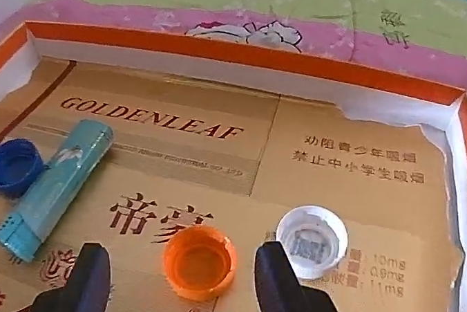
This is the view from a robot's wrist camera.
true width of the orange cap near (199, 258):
3.0 cm
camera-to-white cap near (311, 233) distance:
17.4 cm
